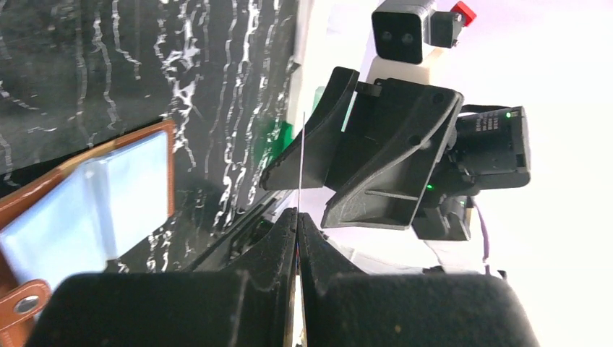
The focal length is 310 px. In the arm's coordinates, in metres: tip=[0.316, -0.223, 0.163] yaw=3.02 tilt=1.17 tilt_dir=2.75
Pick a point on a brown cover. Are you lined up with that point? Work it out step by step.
Brown cover: pixel (18, 202)
Spot straight below the gripper: (60, 113)
Offset right in the picture ~ -0.050 m
Offset up in the picture ~ -0.005 m
Picture right, in the arm's axes = (cos(yaw), sin(yaw)) = (cos(3.02), sin(3.02)) = (-0.993, 0.121)
Picture up, in the arm's axes = (-sin(yaw), cos(yaw)) = (-0.121, -0.993)
Move = offset right * picture right + offset up * picture up = -0.050 * (-0.993, 0.121) + (-0.005) * (-0.121, -0.993) = (0.050, -0.001) m
Target = tip + move = (0.316, -0.223) + (0.050, -0.001) = (0.366, -0.224) m
Distance to move = sqrt(0.050**2 + (-0.001)**2) = 0.050 m
Lined up (within 0.02 m)? 0.050 >= 0.02, so no
